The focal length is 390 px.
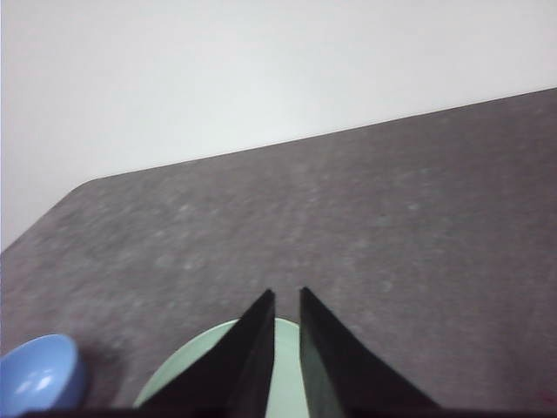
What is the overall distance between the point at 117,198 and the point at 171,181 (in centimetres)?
12.9

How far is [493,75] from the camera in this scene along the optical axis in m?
0.636

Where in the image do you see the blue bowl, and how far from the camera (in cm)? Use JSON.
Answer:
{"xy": [40, 374], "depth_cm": 46.0}

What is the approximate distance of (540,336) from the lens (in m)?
0.324

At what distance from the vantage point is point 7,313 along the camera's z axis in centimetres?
62.5

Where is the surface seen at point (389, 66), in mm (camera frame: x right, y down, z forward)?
(175, -239, 665)

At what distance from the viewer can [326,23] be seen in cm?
64.4

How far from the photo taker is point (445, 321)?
0.364m

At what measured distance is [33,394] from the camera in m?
0.452

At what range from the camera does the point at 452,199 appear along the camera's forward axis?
49.7cm

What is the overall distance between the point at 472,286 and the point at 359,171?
28.6 cm

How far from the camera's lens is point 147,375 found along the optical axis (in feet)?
1.413

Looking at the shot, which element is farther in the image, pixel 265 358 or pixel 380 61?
pixel 380 61

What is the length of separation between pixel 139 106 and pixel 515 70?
701 millimetres

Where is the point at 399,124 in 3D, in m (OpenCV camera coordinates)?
(0.207, -0.152, 0.710)

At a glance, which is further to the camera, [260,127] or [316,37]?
[260,127]

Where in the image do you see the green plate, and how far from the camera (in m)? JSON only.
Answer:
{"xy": [283, 366], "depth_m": 0.380}

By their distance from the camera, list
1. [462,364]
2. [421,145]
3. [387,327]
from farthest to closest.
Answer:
1. [421,145]
2. [387,327]
3. [462,364]

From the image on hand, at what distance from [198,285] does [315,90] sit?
411 mm
